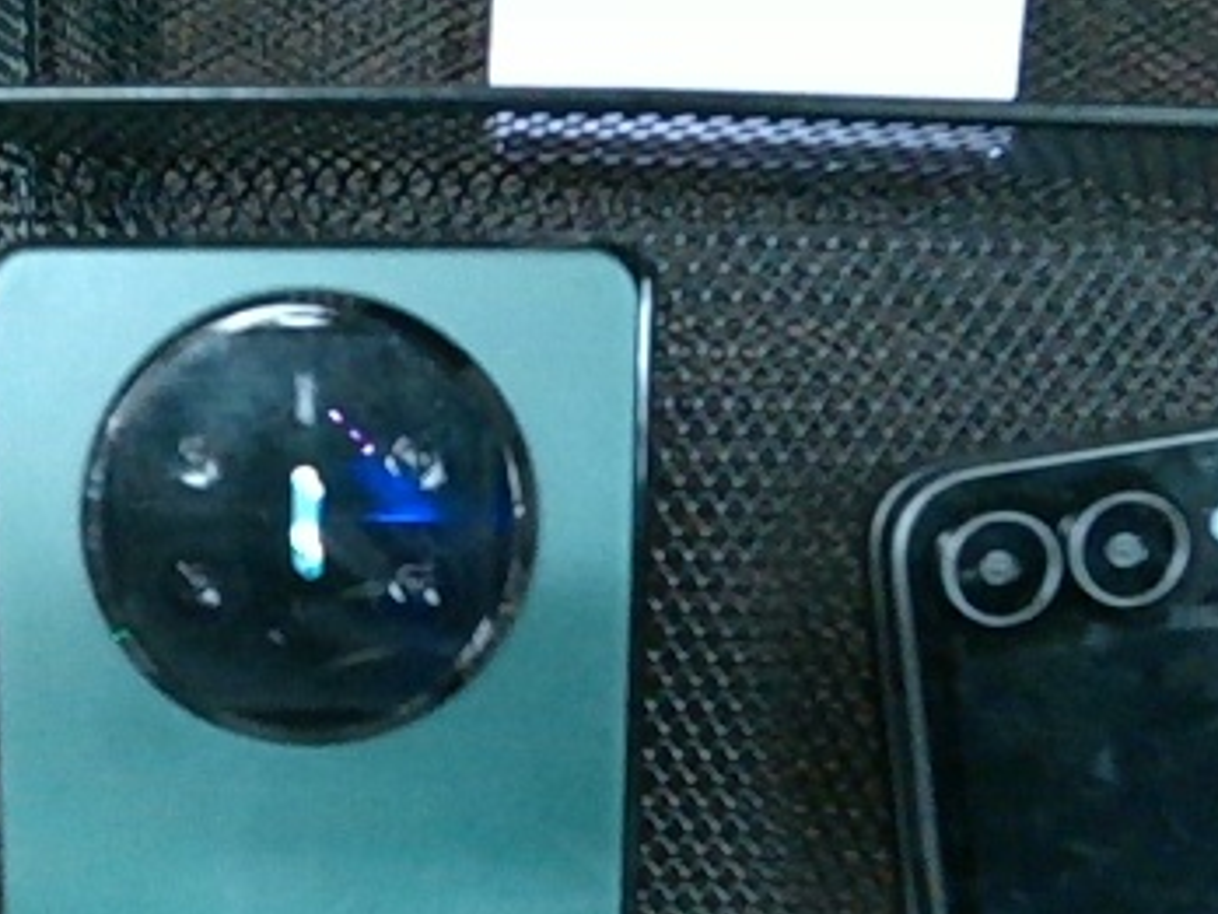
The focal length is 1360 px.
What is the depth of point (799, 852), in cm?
20.6
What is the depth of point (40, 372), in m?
0.14
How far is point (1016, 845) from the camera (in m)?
0.15
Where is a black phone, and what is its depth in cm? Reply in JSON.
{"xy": [1209, 663], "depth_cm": 14.1}
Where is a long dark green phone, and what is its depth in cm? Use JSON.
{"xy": [313, 495], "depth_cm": 14.0}
